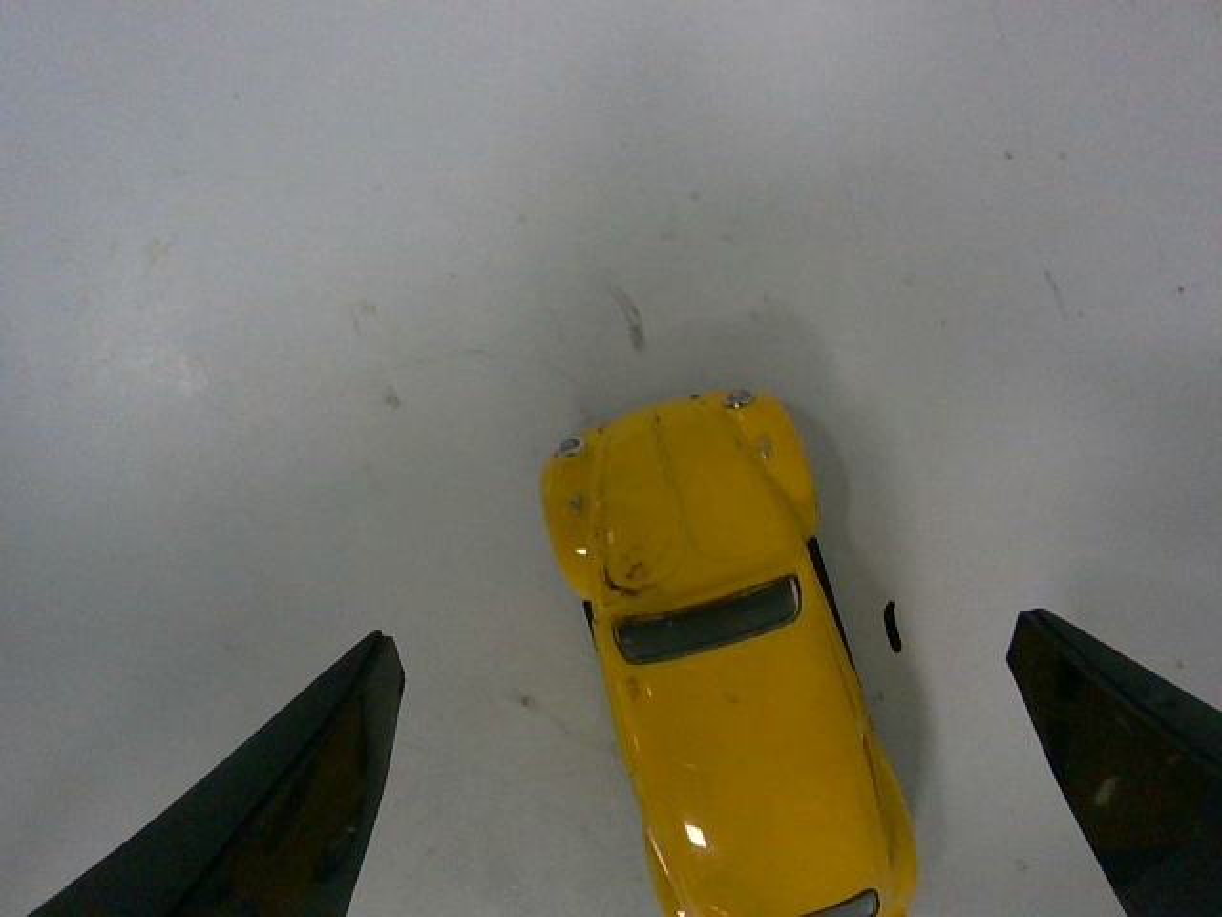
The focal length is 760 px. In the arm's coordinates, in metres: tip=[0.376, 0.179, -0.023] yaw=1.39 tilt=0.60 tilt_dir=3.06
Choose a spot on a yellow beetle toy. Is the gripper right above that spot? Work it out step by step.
Yellow beetle toy: pixel (726, 652)
Going straight down, the gripper lands at: (669, 626)
Error right in the image ≈ 0.009 m
Error up in the image ≈ -0.002 m
Image right, in the arm's axes = (cos(yaw), sin(yaw)) = (cos(1.39), sin(1.39)) = (0.180, 0.984)
Image up, in the arm's axes = (-sin(yaw), cos(yaw)) = (-0.984, 0.180)
Move = error right × image right + error up × image up = 0.009 × (0.180, 0.984) + (-0.002) × (-0.984, 0.180) = (0.004, 0.008) m
New position = tip + move = (0.376, 0.179) + (0.004, 0.008) = (0.380, 0.187) m
Distance to move = √(0.004² + 0.008²) = 0.009 m
Lined up (within 0.02 m)? 0.009 < 0.02, so yes
